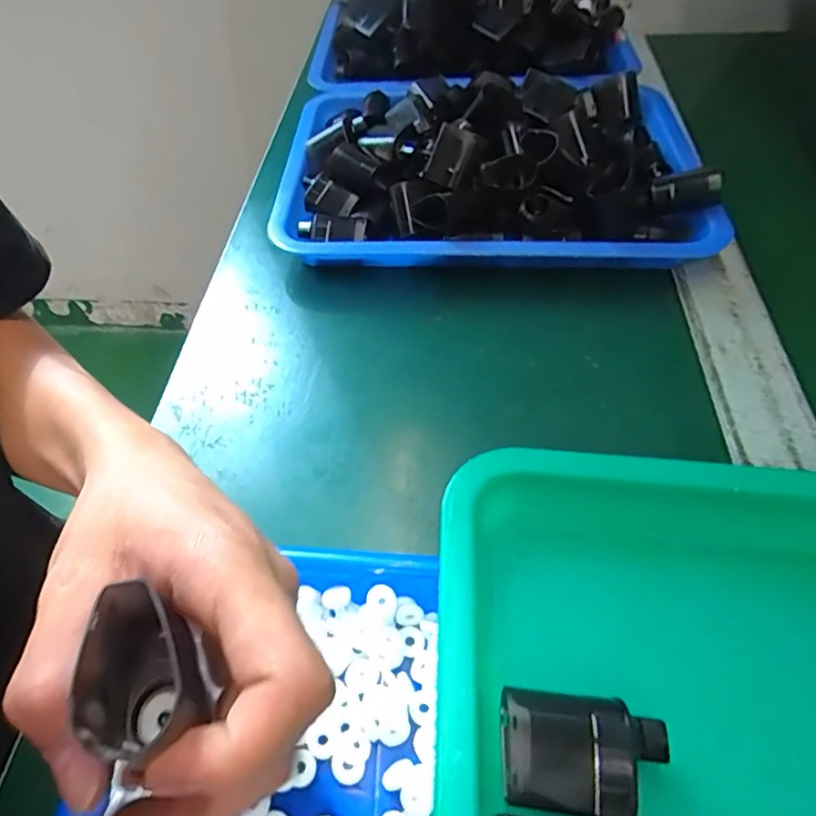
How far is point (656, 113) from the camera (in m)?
0.435
